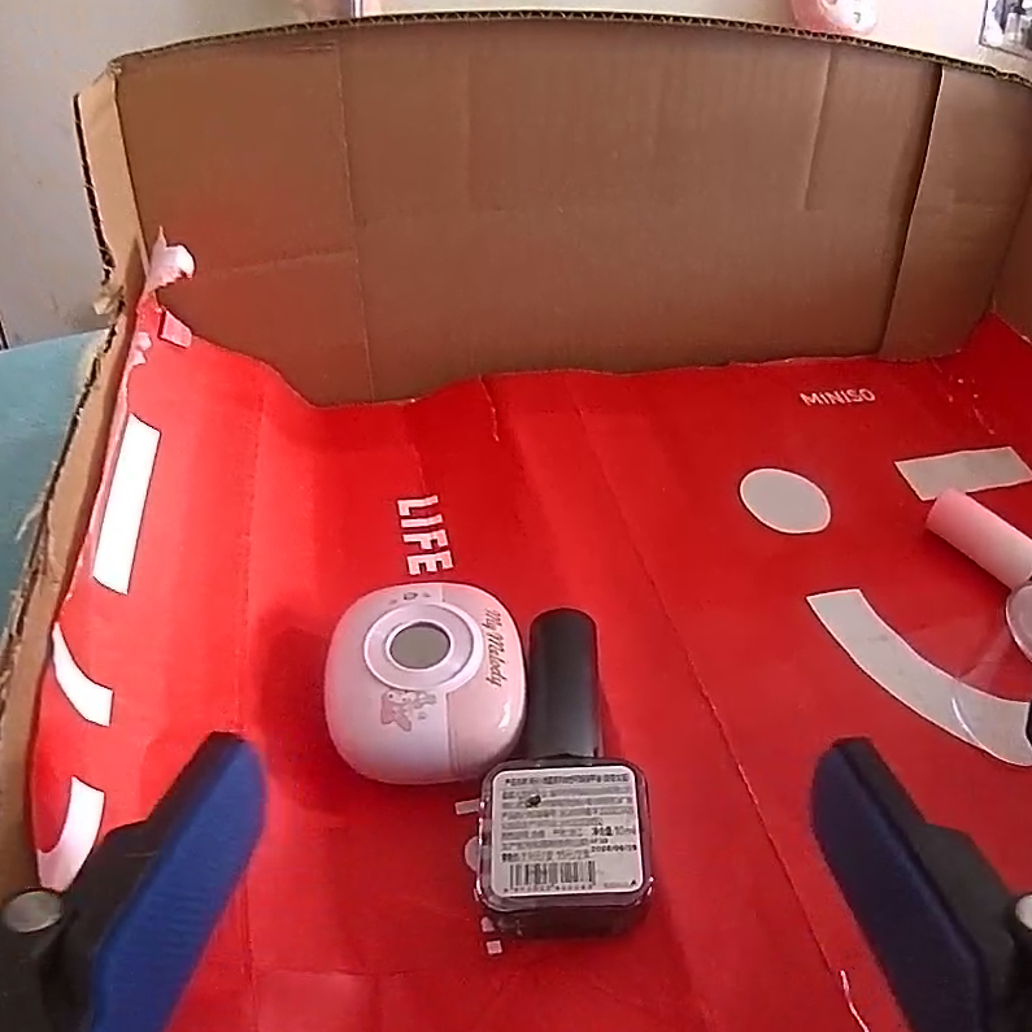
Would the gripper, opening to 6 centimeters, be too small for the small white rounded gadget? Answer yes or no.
No
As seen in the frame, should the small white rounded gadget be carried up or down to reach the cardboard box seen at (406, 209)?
up
